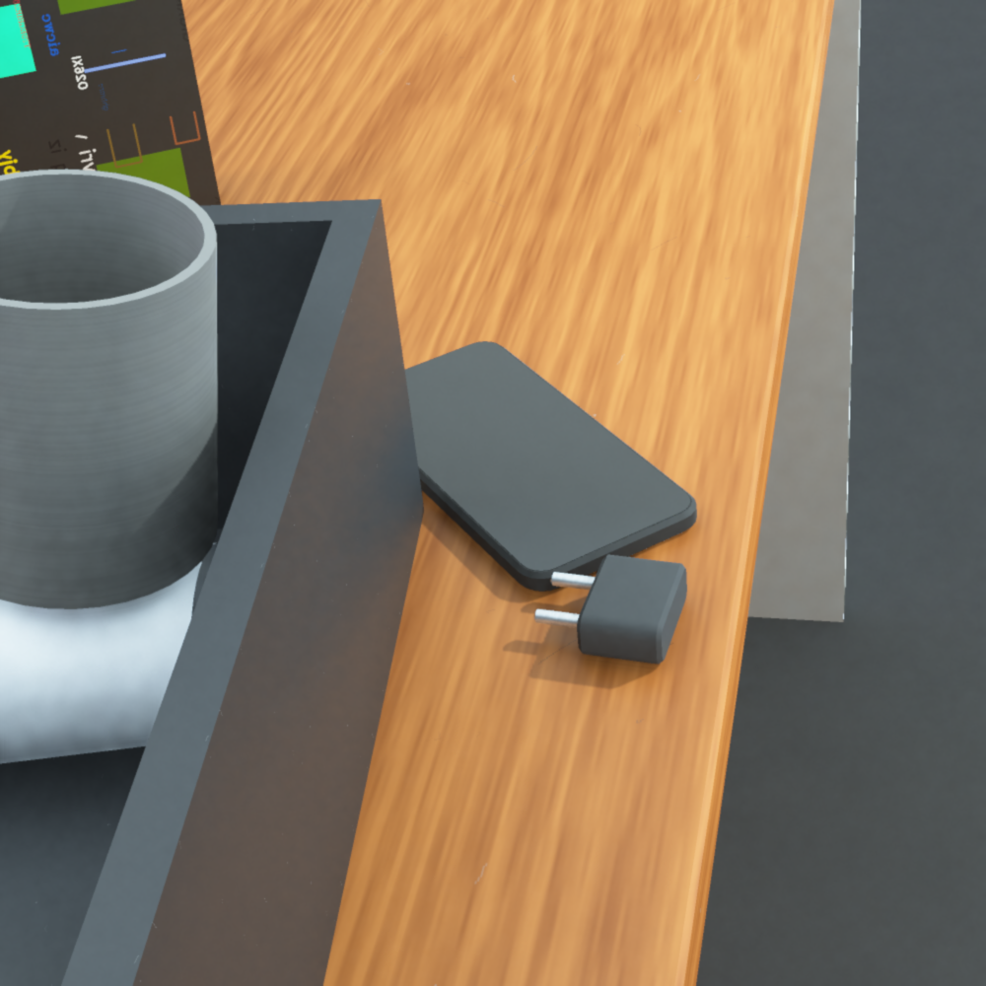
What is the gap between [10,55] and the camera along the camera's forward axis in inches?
30.30

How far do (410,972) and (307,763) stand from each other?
0.063m

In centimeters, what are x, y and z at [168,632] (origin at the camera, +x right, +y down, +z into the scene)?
(-8.8, 3.8, 50.2)

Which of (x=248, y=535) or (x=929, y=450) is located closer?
(x=248, y=535)

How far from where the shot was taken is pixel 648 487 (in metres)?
0.628

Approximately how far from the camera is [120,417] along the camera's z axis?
46.3 centimetres

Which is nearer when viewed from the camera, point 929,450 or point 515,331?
point 515,331

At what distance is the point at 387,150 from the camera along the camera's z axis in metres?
0.884

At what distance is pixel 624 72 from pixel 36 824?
1.786 feet

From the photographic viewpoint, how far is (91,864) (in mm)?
516

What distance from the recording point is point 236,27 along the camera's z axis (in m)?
1.033

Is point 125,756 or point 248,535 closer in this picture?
point 248,535

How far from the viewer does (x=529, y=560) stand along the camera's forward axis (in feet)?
1.973

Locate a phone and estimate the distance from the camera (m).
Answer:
[533, 468], 0.643 m

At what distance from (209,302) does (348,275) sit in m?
0.069

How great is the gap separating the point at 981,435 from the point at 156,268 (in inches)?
50.95

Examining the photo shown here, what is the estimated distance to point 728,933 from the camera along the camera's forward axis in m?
1.246

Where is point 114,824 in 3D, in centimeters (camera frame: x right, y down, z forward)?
(-10.8, 9.5, 52.8)
